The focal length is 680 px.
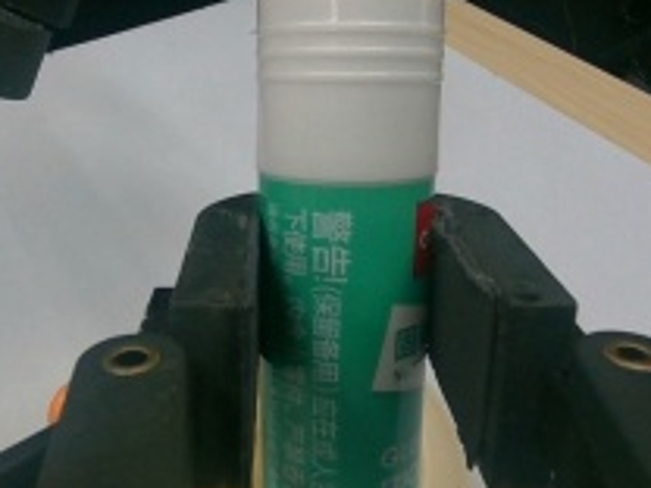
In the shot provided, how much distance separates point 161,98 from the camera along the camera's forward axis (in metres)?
0.434

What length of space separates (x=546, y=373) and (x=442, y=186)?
0.308 metres

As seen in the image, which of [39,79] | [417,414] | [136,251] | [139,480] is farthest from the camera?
[39,79]

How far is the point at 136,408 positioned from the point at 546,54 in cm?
52.5

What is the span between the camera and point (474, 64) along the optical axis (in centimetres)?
47.4

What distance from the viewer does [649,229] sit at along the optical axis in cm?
35.9

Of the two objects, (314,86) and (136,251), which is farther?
(136,251)

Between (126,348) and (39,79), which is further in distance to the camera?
(39,79)

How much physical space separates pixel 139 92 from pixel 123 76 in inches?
0.91

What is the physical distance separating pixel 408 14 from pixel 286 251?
34 millimetres

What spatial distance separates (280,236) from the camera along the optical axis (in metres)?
0.091

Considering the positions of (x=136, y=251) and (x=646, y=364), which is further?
(x=136, y=251)

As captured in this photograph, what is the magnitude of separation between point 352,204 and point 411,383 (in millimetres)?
27

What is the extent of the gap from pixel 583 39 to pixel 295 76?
5.310 feet

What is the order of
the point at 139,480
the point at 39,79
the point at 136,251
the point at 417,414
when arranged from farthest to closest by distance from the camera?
the point at 39,79, the point at 136,251, the point at 417,414, the point at 139,480

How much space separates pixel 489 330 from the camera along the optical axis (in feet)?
0.251

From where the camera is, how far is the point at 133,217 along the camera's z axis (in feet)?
1.160

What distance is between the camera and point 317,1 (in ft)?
0.269

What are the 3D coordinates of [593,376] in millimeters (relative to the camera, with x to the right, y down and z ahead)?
(26, 13, 68)

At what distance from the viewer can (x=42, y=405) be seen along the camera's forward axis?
0.273 m

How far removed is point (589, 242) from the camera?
350 mm

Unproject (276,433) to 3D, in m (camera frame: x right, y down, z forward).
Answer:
(-0.007, 0.027, 0.097)

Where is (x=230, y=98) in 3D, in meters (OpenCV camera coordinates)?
(-0.063, -0.095, 0.437)
